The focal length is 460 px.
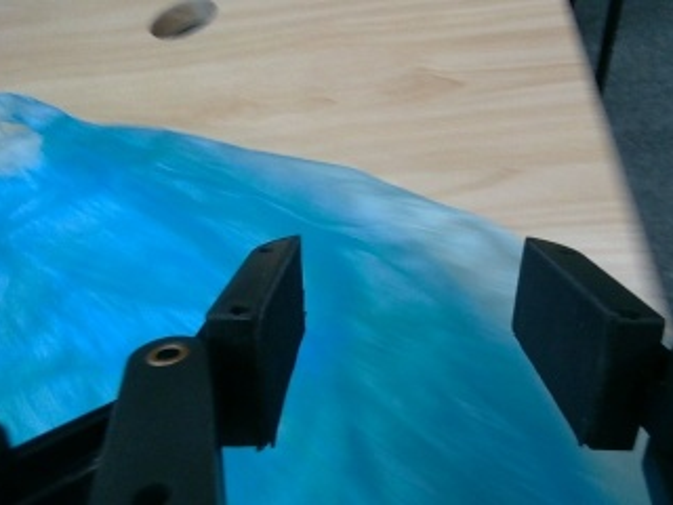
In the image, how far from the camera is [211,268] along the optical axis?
195 millimetres

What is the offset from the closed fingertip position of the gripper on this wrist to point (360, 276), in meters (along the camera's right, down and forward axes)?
(-0.006, 0.003, 0.065)

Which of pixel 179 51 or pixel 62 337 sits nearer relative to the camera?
pixel 62 337

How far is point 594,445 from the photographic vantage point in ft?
0.24

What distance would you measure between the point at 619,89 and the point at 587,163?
3.667 ft

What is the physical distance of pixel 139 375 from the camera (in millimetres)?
65

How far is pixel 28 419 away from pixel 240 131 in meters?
0.15

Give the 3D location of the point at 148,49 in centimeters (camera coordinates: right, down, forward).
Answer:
(-12.3, -13.4, 30.8)

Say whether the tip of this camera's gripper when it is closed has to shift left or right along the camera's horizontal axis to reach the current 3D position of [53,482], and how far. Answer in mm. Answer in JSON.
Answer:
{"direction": "left", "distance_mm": 55}

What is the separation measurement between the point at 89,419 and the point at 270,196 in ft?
0.49

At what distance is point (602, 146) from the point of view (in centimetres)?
18.6

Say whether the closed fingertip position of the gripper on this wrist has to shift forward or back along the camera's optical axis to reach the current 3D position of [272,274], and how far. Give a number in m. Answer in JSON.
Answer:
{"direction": "back", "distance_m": 0.026}

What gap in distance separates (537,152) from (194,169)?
0.16 metres

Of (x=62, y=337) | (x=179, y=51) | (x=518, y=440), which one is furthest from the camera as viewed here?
(x=179, y=51)

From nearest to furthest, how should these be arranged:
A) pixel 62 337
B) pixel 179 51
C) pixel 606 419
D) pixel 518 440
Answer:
pixel 606 419, pixel 518 440, pixel 62 337, pixel 179 51

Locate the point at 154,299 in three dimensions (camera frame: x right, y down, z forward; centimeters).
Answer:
(-7.4, 2.0, 19.3)

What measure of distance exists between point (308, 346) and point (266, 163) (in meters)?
0.10

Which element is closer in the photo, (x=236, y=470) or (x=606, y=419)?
(x=606, y=419)

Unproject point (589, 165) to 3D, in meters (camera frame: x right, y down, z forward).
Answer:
(0.105, -0.036, 0.183)

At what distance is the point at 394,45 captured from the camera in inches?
10.01

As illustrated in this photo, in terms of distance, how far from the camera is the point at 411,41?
0.832ft

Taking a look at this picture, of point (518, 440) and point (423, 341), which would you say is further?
point (423, 341)

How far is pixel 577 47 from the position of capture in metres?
0.22

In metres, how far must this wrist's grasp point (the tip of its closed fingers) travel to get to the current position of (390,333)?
0.06

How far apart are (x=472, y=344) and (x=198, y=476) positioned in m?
0.12

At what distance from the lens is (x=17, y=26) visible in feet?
1.22

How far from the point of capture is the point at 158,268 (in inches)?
7.93
